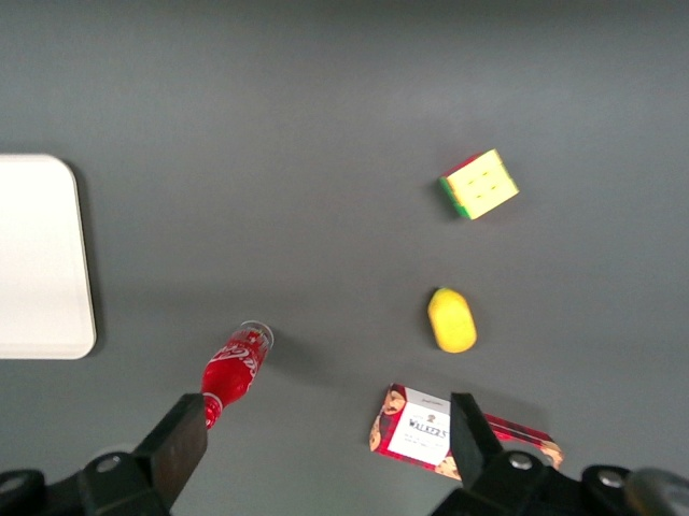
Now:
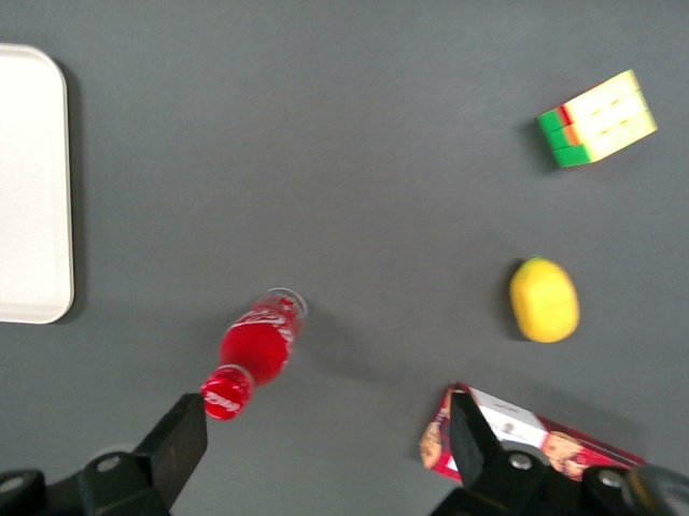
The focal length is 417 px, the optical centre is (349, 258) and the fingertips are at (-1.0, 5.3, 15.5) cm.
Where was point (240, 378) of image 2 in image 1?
[212, 403]
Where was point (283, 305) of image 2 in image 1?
[251, 338]
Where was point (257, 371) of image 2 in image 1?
[227, 394]
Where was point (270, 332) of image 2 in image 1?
[237, 364]
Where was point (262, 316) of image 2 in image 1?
[231, 352]
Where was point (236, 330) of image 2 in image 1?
[211, 365]
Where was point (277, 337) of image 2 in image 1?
[242, 367]
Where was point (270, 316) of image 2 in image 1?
[238, 351]
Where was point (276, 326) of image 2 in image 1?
[242, 358]
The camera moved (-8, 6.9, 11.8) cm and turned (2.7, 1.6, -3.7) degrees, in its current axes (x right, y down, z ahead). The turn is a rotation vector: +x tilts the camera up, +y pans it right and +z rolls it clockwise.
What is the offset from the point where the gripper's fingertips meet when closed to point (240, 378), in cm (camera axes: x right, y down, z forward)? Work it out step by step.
In image 1: (212, 403)
Lens distortion: small
Corrected for the turn = (212, 403) rotated by (-2.7, -1.6, 3.7) degrees = (186, 417)
Disparity in x = 186 - 240 = -54 px
Pixels from centre = 186 - 349 = -163 px
Depth = (focal length × move right - pixels from centre × move ahead) / disparity = (417 × (-8) - (-163) × 11.8) / (-54) = (-3336 - (-1923.4)) / (-54) = -1412.6 / (-54) = 26.2 cm
Right of the camera = (x - centre x) × depth / focal length = (240 - 349) × 26.2 / 417 = -6.8 cm
Down from the camera = (y - centre y) × depth / focal length = (378 - 258) × 26.2 / 417 = 7.5 cm
From the fingertips = (right, down, depth) - fingertips = (-6.8, 7.5, 26.2) - (-1.0, 5.3, 15.5) = (-5.8, 2.2, 10.7) cm
Between the fingers? no
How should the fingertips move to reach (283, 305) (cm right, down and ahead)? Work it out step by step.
In image 1: (251, 338)
Lens distortion: small
Corrected for the turn = (251, 338) rotated by (-2.7, -1.6, 3.7) degrees = (232, 352)
Disparity in x = 232 - 283 = -51 px
Pixels from centre = 232 - 349 = -117 px
Depth = (focal length × move right - pixels from centre × move ahead) / disparity = (417 × (-8) - (-117) × 11.8) / (-51) = (-3336 - (-1380.6)) / (-51) = -1955.4 / (-51) = 38.3 cm
Right of the camera = (x - centre x) × depth / focal length = (283 - 349) × 38.3 / 417 = -6.1 cm
Down from the camera = (y - centre y) × depth / focal length = (305 - 258) × 38.3 / 417 = 4.3 cm
From the fingertips = (right, down, depth) - fingertips = (-6.1, 4.3, 38.3) - (-1.0, 5.3, 15.5) = (-5.1, -1.0, 22.8) cm
Between the fingers? no
